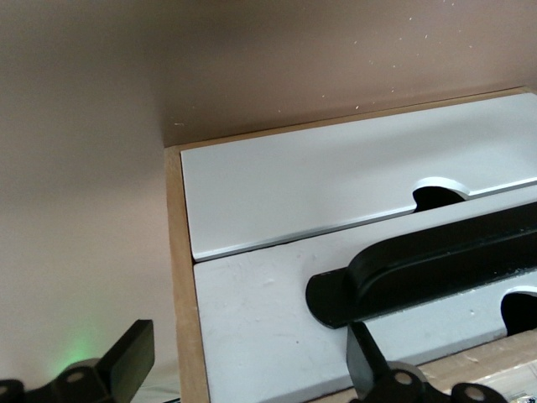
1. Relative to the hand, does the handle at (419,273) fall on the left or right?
That's right.
